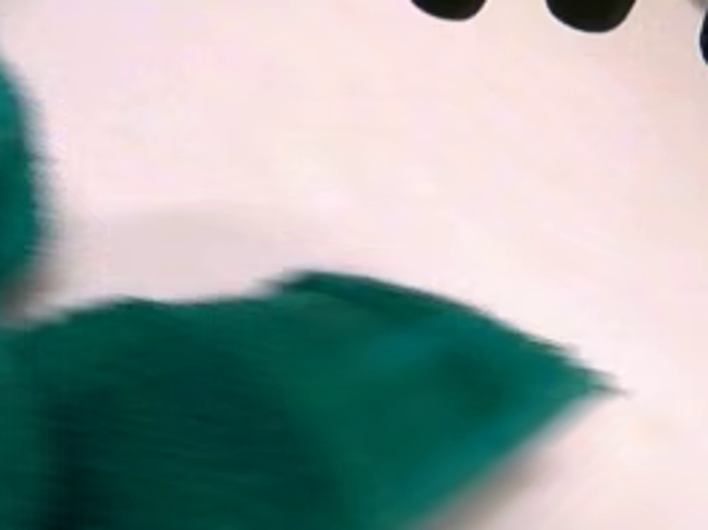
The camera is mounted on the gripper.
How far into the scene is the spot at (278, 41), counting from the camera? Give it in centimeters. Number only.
39
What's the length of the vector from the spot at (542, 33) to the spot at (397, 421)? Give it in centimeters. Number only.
31
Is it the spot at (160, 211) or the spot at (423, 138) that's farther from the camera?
spot at (423, 138)
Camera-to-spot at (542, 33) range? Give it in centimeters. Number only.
53
